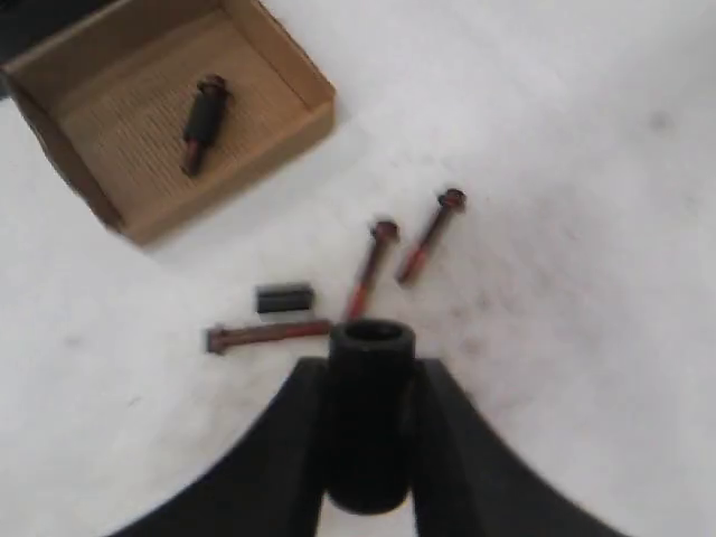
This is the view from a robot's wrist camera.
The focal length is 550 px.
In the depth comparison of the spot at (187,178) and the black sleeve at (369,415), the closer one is the black sleeve at (369,415).
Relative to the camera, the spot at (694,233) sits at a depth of 396 mm.
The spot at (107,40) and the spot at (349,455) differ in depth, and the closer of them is the spot at (349,455).
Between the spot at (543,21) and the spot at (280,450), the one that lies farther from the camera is the spot at (543,21).
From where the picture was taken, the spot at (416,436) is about 103 mm away.
